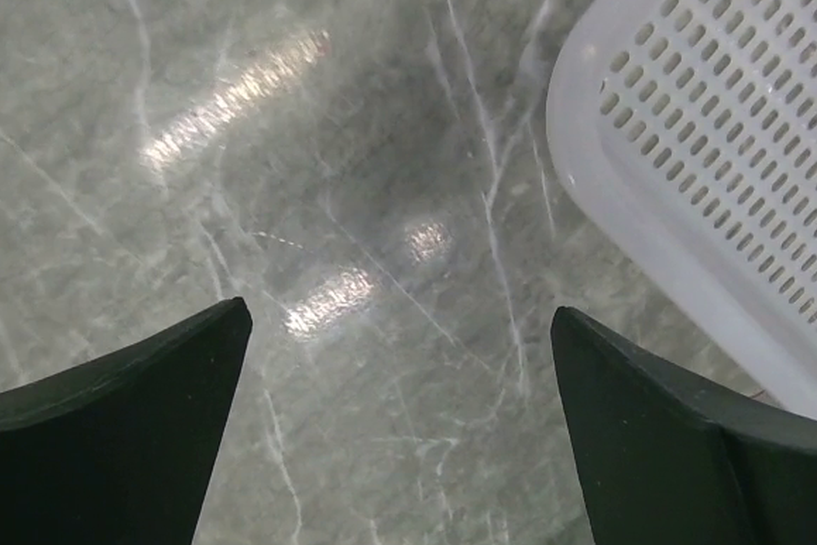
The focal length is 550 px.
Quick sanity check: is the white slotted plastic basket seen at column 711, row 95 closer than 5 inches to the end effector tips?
no

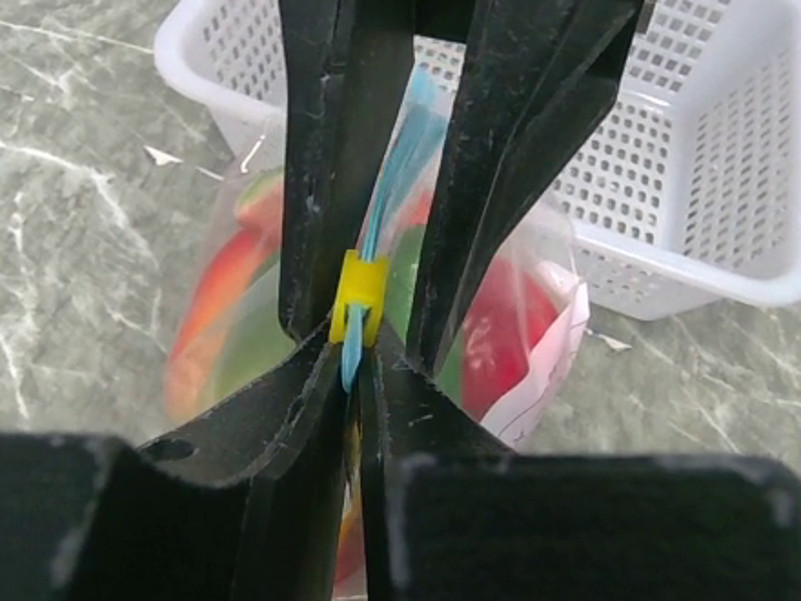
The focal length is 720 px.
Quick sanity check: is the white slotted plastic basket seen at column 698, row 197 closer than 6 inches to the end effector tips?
no

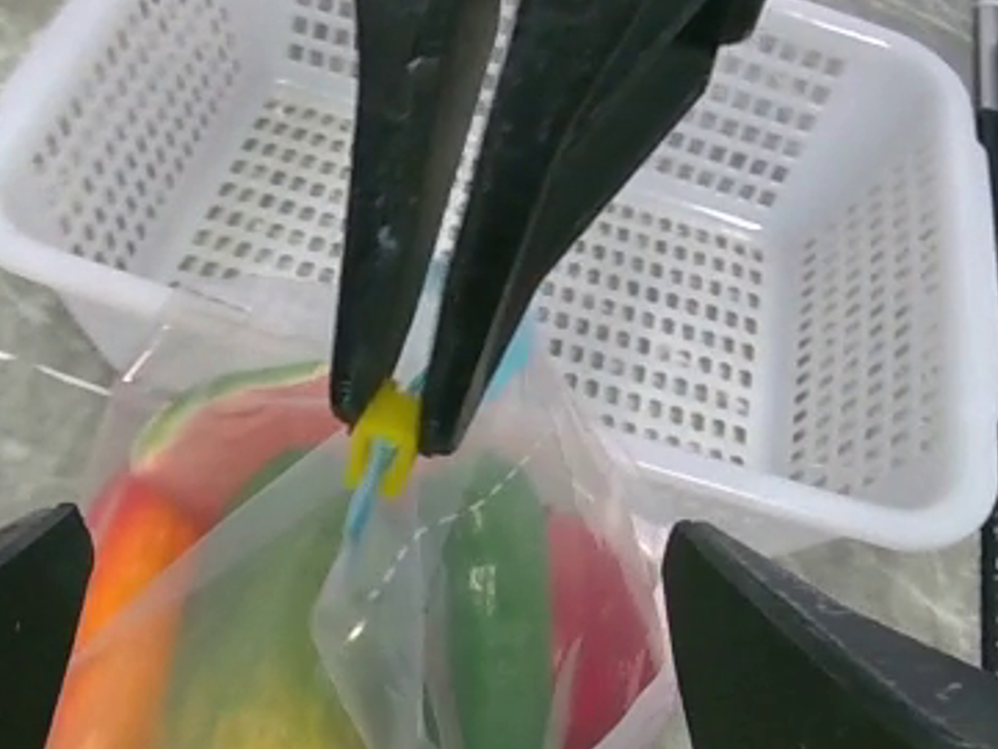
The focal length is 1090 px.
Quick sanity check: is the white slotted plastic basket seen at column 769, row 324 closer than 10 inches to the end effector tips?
no

